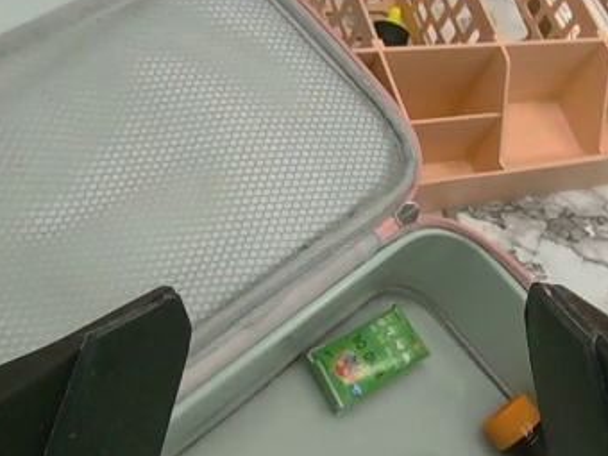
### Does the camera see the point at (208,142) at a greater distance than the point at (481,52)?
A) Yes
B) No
B

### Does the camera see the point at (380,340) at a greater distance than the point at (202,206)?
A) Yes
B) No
A

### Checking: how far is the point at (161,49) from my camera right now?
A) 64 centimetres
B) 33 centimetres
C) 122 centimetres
B

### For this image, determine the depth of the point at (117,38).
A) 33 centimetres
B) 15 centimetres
A

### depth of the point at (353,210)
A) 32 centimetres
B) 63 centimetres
A

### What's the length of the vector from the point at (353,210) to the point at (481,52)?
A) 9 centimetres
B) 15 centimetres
B

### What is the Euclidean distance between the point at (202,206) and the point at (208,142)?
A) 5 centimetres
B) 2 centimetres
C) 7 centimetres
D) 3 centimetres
D

